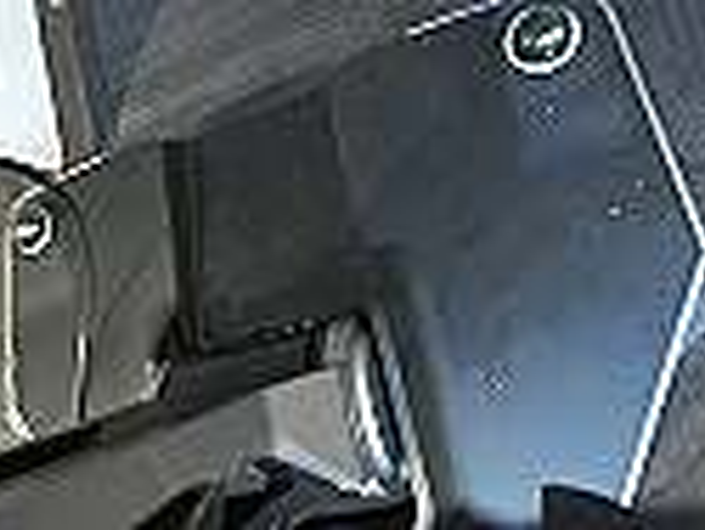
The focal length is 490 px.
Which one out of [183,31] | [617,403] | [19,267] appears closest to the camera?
[617,403]

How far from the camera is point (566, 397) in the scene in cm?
38.6

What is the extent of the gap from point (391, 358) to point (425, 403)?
0.046 meters

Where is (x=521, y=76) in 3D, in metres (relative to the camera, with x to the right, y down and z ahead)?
(0.144, -0.163, 0.442)

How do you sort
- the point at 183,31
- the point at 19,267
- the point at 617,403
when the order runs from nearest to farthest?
the point at 617,403
the point at 19,267
the point at 183,31

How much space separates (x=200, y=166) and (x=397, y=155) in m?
0.236

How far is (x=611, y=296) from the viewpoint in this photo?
393mm

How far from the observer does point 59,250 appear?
0.523 metres

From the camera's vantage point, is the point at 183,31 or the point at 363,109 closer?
the point at 363,109

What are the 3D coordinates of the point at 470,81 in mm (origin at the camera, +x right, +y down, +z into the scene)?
(105, -165, 457)

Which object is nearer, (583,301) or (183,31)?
(583,301)

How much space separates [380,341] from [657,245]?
0.218 metres

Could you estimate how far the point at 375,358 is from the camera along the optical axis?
0.385 meters

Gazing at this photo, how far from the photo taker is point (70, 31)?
2.610 ft

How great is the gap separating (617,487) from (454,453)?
11.2cm

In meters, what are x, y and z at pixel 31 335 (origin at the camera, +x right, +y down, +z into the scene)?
(-0.360, 0.079, 0.516)

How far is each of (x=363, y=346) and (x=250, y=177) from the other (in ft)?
0.839

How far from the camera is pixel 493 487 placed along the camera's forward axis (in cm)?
38.5

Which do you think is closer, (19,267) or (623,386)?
(623,386)

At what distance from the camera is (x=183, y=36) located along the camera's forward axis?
0.757 meters

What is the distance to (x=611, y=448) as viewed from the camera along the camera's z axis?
0.372 metres

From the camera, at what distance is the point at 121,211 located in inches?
20.21

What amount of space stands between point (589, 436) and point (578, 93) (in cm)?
27.2
